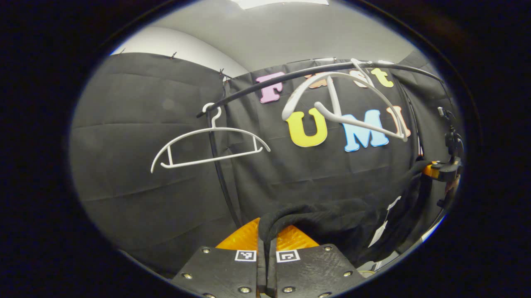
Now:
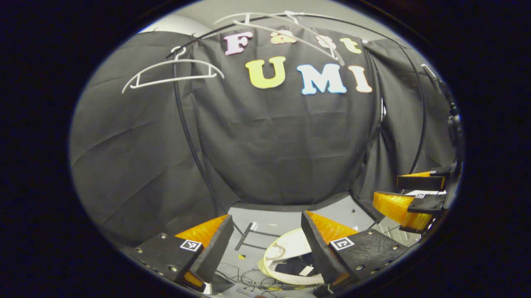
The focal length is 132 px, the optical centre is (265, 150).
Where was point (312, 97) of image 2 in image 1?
[355, 154]
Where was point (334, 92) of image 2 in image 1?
[377, 146]
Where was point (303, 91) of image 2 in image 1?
[346, 148]
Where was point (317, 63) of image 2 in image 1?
[357, 111]
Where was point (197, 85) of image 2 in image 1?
[235, 139]
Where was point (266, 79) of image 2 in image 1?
[308, 136]
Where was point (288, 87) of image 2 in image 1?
[331, 144]
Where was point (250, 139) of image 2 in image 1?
[292, 201]
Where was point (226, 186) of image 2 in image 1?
hidden
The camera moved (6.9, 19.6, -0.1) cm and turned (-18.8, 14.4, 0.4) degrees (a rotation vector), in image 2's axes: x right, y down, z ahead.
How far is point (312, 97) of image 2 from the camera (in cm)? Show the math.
Same point in image 1: (355, 154)
Lens distortion: too large to triangulate
Depth by eye: about 84.2 cm
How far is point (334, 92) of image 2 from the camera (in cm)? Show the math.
Same point in image 1: (377, 146)
Lens distortion: too large to triangulate
Depth by eye: about 80.2 cm
